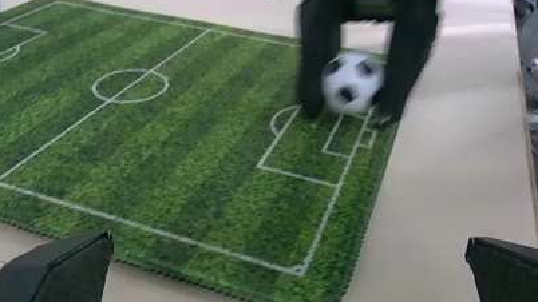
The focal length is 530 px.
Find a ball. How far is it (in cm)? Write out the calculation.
Position in the image: (353, 83)
Edges: (352, 51), (352, 114)
Span in pixels = 114 − 51 = 63 px
True span ≈ 2.5 cm
Distance from the camera = focal length × true span ÷ span in pixels = 530 × 2.5 ÷ 63 = 21.0 cm
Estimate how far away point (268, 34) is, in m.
0.30
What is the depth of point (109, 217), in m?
0.16
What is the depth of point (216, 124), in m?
0.21
